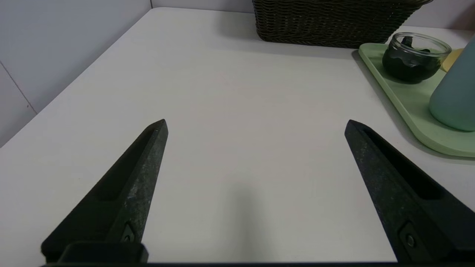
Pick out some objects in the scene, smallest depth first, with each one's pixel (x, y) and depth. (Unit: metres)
blue cup: [452, 103]; 0.268 m
green tray: [411, 101]; 0.320 m
clear glass bowl: [411, 57]; 0.326 m
dark wicker basket: [345, 23]; 0.397 m
yellow object: [452, 56]; 0.420 m

